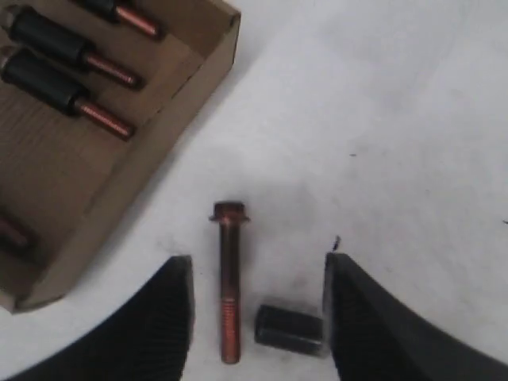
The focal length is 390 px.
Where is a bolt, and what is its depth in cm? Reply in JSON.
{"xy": [230, 216], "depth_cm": 20.1}
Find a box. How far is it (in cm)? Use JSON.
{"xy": [71, 178], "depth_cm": 21.0}
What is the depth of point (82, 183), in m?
0.210
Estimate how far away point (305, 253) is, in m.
0.222
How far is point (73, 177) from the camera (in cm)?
21.0
